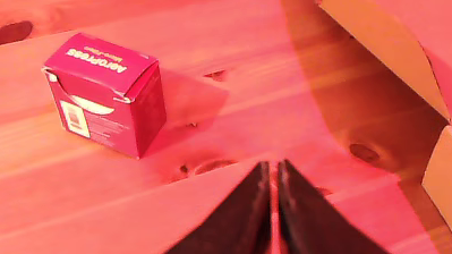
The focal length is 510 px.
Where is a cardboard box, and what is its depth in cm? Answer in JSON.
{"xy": [107, 90], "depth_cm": 32.6}
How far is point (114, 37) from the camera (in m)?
0.461
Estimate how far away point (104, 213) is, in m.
0.340
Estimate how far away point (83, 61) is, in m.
0.339
